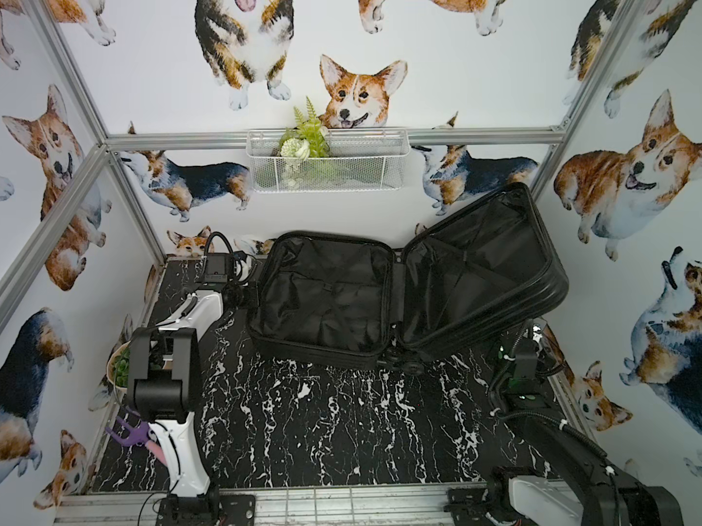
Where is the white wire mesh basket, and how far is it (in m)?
(275, 167), 0.876 m
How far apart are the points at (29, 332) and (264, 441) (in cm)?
53.1
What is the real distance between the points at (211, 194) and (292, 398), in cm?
64.5
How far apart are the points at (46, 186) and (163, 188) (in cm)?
35.5
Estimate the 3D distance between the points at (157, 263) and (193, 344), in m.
0.822
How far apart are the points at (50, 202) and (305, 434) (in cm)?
75.3
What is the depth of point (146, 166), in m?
1.015
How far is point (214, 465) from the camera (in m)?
0.821
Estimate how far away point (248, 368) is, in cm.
97.5
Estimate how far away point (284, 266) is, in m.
1.173
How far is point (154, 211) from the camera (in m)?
1.127
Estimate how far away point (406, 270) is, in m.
1.050
